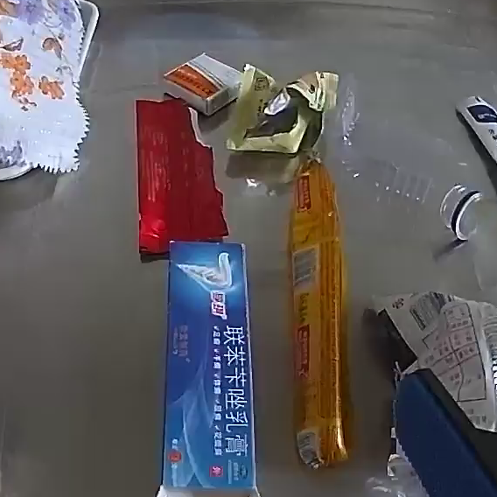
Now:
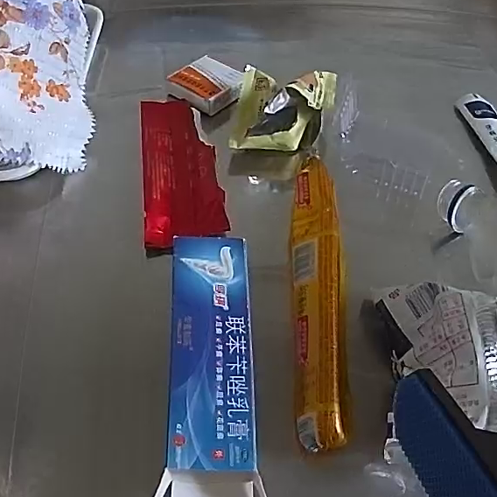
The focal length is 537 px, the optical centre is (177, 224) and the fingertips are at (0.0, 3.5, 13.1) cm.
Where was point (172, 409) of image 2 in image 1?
[167, 423]
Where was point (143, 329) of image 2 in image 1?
[138, 337]
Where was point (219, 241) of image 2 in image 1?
[216, 247]
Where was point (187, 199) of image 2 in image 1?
[183, 202]
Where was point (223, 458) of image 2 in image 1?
[221, 475]
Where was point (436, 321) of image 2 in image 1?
[442, 333]
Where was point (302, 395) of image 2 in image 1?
[302, 408]
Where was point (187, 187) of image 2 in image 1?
[183, 189]
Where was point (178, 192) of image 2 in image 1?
[174, 193]
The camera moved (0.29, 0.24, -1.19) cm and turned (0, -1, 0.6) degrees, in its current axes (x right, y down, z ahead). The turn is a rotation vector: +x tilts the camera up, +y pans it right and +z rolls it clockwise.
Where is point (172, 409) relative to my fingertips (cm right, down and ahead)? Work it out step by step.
In image 1: (167, 423)
Lens distortion: too large to triangulate
Depth by eye: about 23.6 cm
Right of the camera: about -0.2 cm
Down from the camera: about 8.4 cm
Offset = (right, down, depth) - fingertips = (-0.2, 8.4, 23.6) - (0.0, 3.5, 13.1) = (-0.2, 4.9, 10.5) cm
Is that point where the fingertips would close? no
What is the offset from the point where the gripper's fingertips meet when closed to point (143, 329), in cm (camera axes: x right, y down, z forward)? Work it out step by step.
In image 1: (138, 337)
Lens distortion: small
Without the rotation = (138, 337) rotated by (0, 1, -0.6) degrees = (149, 337)
Shift in y = 337 - 329 = 8 px, too small to triangulate
Depth by eye: about 29.9 cm
Right of the camera = (x - centre x) * depth / focal length = (143 - 177) * 29.9 / 537 = -1.9 cm
Down from the camera = (y - centre y) * depth / focal length = (329 - 224) * 29.9 / 537 = 5.8 cm
Offset = (right, down, depth) - fingertips = (-1.9, 5.8, 29.9) - (0.0, 3.5, 13.1) = (-1.9, 2.3, 16.8) cm
Is that point where the fingertips would close? no
